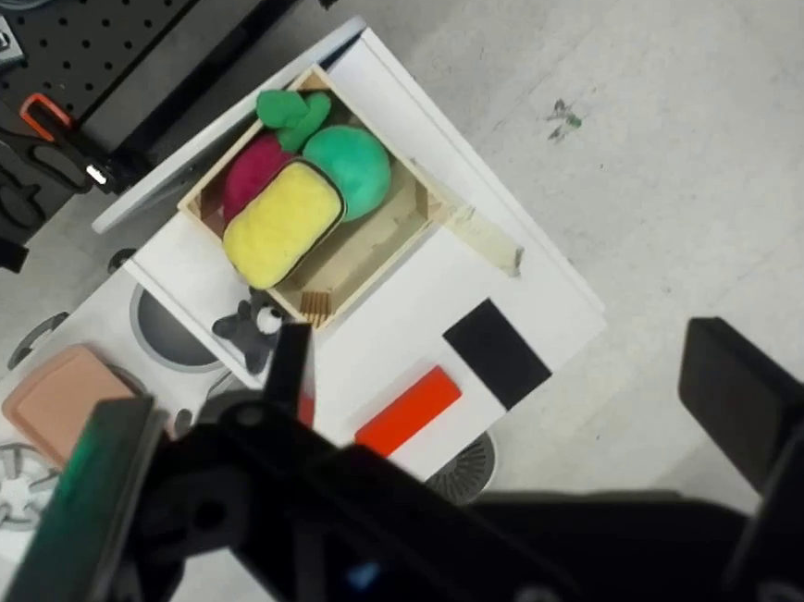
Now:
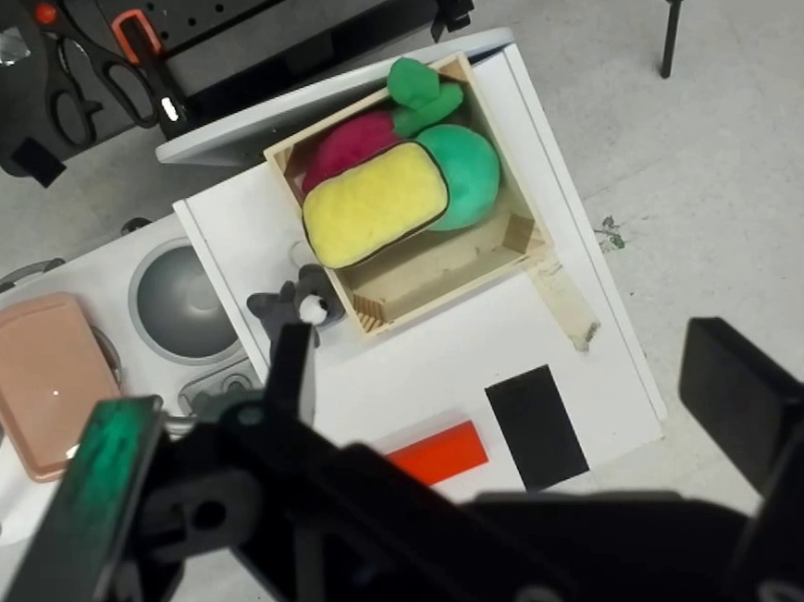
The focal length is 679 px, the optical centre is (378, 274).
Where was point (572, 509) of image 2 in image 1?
on the gripper
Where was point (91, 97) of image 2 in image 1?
[27, 182]
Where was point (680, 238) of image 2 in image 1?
[632, 99]
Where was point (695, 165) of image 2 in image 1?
[626, 24]
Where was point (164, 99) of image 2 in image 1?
[88, 167]
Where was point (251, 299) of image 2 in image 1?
[215, 325]
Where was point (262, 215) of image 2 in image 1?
[200, 251]
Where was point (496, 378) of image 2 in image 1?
[449, 323]
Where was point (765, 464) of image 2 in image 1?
on the gripper
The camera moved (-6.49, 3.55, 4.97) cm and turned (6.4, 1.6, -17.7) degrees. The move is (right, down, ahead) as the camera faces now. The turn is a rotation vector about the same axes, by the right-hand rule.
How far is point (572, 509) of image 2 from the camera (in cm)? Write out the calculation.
Same point in image 1: it moves with the camera, so can't triangulate
Estimated depth ≈ 9.4 cm
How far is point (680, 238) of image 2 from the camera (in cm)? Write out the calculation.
Same point in image 1: (632, 99)
Lens distortion: small
Without the rotation = (632, 99) rotated by (-6.4, -1.6, 17.7) degrees = (636, 258)
Disparity in x = 636 − 680 = -44 px
Pixels from centre = 636 − 378 = 258 px
Depth = (focal length × move right − pixels from centre × move ahead) ÷ disparity = (679 × (-6.49) − 258 × 4.97) ÷ (-44) = (-4406.71 − 1282.26) ÷ (-44) = -5688.97 ÷ (-44) = 129.3 cm
